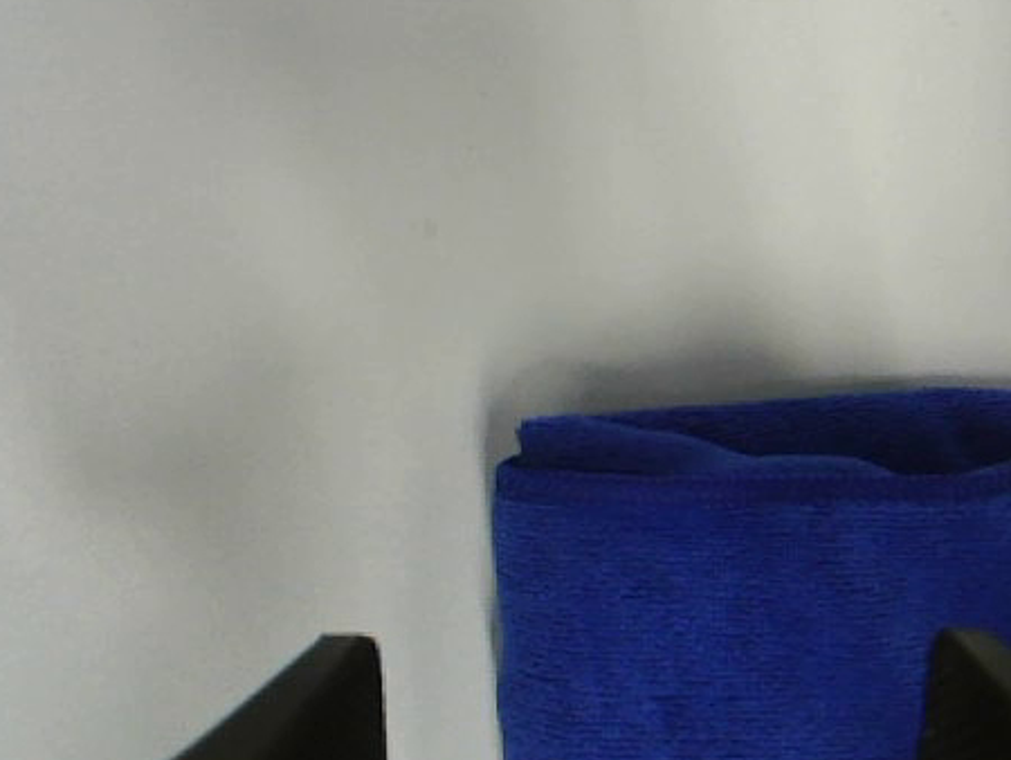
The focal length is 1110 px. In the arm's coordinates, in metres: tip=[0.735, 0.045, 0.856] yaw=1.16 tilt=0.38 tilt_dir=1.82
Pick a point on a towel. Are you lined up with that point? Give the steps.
Towel: at (729, 581)
Going straight down, the gripper lands at: (482, 512)
Offset right in the picture ≈ 0.043 m
Offset up in the picture ≈ -0.011 m
Picture right, in the arm's axes = (cos(yaw), sin(yaw)) = (cos(1.16), sin(1.16)) = (0.399, 0.917)
Picture up, in the arm's axes = (-sin(yaw), cos(yaw)) = (-0.917, 0.399)
Move = offset right × picture right + offset up × picture up = 0.043 × (0.399, 0.917) + (-0.011) × (-0.917, 0.399) = (0.027, 0.035) m
Target = tip + move = (0.735, 0.045) + (0.027, 0.035) = (0.762, 0.080) m
Length of the move = √(0.027² + 0.035²) = 0.044 m
Lined up (within 0.02 m)? 0.044 ≥ 0.02, so no
